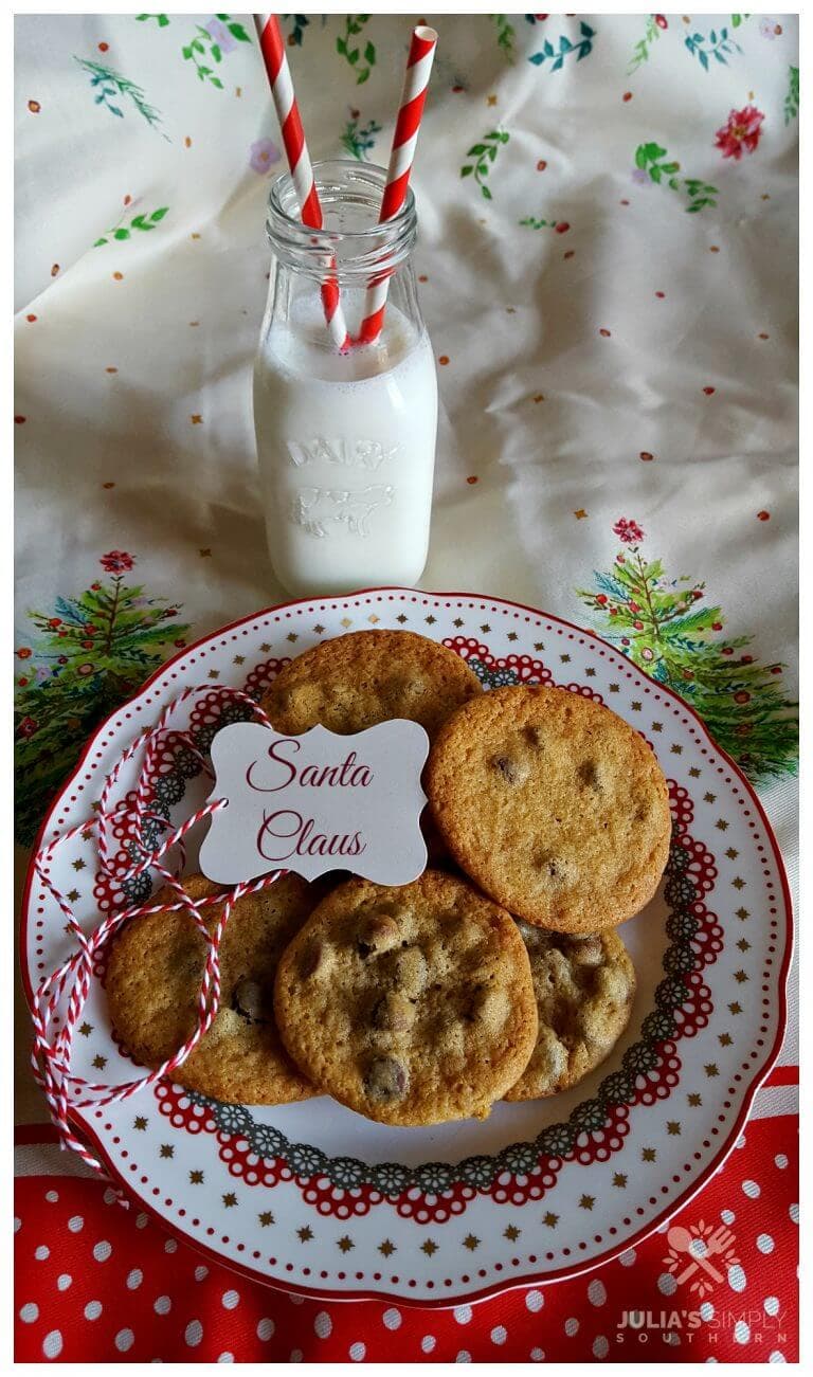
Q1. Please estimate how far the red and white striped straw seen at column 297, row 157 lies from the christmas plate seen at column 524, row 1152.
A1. 11.1 in.

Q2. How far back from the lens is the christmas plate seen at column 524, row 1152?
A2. 15.0 in.

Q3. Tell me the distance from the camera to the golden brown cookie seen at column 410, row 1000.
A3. 14.9 in.

